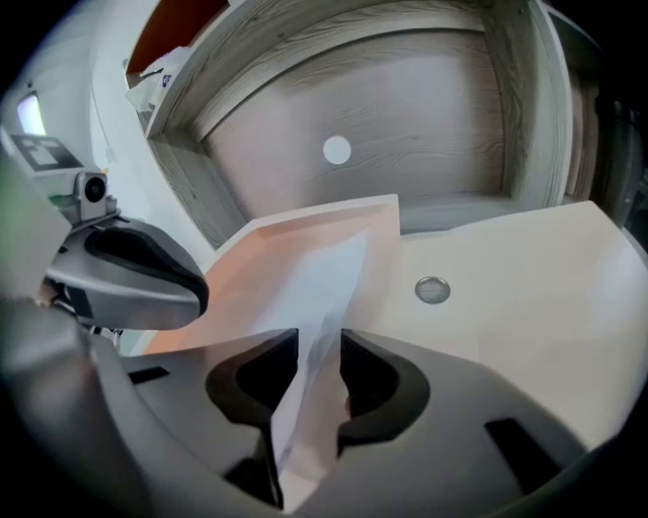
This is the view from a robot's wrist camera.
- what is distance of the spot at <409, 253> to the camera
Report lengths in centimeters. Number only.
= 15.0
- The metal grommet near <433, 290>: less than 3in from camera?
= no
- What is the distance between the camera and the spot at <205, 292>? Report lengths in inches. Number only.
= 2.8
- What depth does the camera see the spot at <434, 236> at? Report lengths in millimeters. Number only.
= 150
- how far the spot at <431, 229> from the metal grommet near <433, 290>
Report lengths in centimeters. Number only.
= 10.2
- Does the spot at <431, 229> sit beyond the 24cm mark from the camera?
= no
